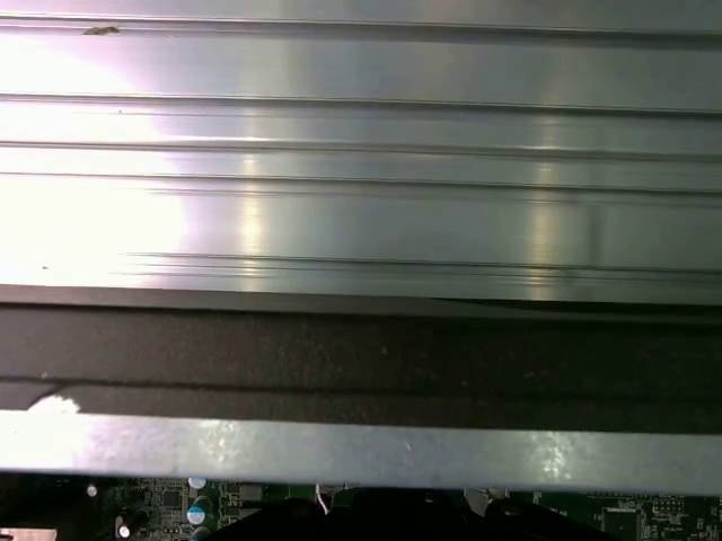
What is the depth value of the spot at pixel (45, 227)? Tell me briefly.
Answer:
Roughly 23.8 cm.
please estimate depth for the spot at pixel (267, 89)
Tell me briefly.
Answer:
Estimated at 22.9 cm.
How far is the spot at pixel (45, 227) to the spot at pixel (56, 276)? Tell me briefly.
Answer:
Straight line: 2.7 cm.
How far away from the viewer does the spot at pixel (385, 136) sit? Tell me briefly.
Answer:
The camera is 23.2 cm from the spot at pixel (385, 136).
